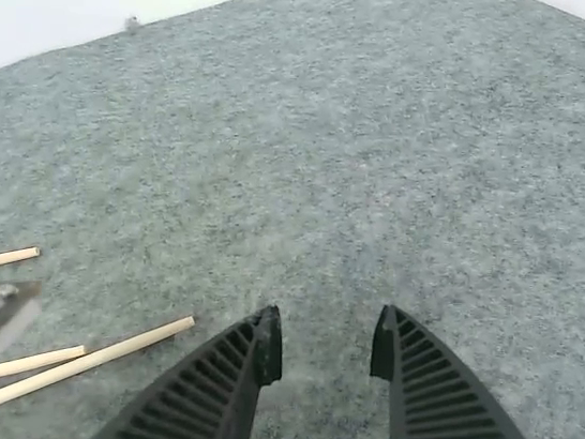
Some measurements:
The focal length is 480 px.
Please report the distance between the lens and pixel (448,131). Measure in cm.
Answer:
Looks like 28.4 cm.
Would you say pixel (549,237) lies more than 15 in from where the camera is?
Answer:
no
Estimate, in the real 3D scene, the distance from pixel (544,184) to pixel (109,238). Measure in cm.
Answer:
Around 22.7 cm, point to point.
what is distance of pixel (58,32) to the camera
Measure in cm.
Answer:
38.7 cm or so.
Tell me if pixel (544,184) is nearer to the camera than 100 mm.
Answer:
no
